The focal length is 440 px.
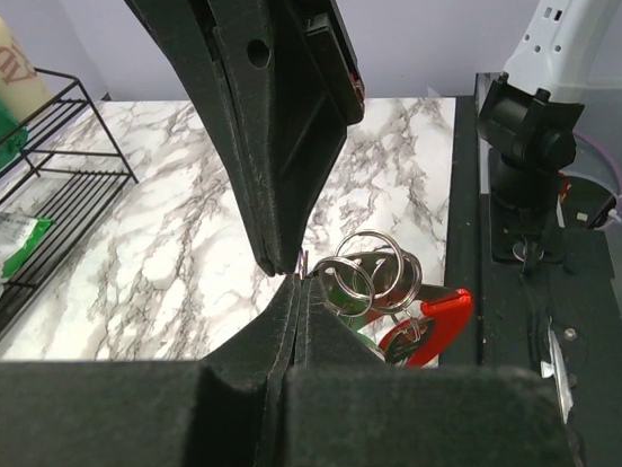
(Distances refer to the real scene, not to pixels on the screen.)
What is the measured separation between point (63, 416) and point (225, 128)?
0.462 feet

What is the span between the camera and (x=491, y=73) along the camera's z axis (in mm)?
718

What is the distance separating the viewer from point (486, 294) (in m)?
0.438

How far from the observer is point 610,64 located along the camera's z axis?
64.8cm

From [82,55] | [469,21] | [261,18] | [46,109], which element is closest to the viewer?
[261,18]

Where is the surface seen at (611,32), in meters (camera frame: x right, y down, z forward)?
(0.434, -0.290, 0.617)

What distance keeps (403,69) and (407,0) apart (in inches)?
4.36

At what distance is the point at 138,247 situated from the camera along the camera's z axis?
1.873 feet

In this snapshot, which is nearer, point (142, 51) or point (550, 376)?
point (550, 376)

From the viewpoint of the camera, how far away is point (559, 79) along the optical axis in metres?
0.380

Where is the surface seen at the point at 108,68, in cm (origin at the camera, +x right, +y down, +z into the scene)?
(-41.2, -33.6, 90.1)

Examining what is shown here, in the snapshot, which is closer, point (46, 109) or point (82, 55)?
point (46, 109)

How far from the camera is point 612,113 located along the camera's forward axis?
603 millimetres

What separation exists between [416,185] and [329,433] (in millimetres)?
559

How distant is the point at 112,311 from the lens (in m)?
0.502

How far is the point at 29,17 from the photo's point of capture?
755 mm

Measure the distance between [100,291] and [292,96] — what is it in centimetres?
44.3
